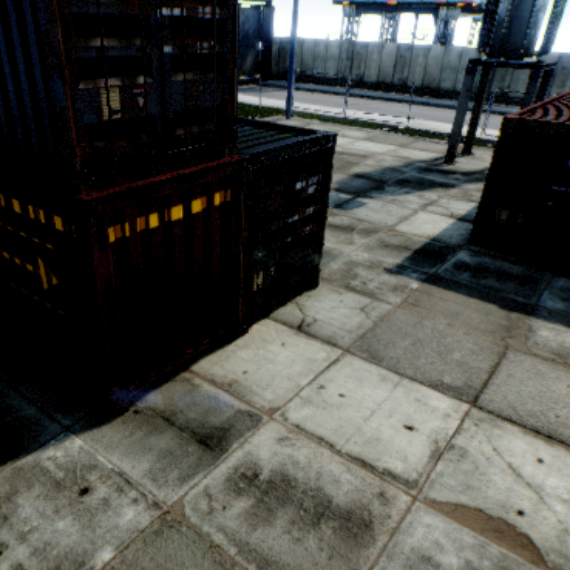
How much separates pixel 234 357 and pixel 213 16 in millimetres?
4710

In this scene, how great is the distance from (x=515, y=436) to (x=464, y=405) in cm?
75

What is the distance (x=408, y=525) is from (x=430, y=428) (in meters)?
1.68

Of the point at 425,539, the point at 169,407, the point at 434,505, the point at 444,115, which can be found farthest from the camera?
the point at 444,115

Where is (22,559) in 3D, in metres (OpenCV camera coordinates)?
(-2.61, 2.73, 4.52)

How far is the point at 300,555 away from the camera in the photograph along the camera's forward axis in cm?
489

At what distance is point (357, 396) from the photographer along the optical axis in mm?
7238

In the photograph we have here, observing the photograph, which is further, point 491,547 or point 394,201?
point 394,201

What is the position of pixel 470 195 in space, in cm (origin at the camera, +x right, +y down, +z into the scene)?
(590, -282, 1680)

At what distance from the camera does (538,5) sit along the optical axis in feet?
58.4

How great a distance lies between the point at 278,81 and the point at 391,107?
47.1ft

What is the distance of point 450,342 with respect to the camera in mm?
8749

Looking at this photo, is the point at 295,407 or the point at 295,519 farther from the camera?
the point at 295,407

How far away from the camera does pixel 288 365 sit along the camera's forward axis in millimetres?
7772

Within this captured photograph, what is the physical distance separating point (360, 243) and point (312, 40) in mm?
36420

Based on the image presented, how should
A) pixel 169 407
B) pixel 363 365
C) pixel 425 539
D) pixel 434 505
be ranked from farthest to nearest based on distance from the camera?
1. pixel 363 365
2. pixel 169 407
3. pixel 434 505
4. pixel 425 539

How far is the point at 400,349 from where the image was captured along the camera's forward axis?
27.6 feet

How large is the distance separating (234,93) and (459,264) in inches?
282

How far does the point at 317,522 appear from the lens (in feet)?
17.2

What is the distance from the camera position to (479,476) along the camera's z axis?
6.07 metres

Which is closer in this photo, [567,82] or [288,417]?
[288,417]

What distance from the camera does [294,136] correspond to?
9117 millimetres

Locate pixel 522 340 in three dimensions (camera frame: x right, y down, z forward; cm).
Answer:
(411, 101, 898)
